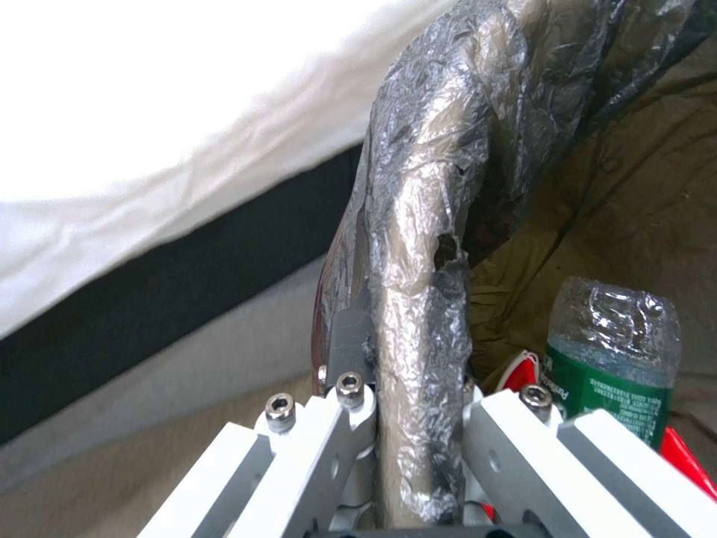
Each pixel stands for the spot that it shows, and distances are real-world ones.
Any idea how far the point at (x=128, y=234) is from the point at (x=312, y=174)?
About 23.6 cm.

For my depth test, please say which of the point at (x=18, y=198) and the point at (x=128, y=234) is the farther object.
The point at (x=128, y=234).

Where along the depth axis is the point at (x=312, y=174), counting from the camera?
About 51.7 cm.

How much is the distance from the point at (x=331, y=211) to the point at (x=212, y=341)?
About 25.2 cm.

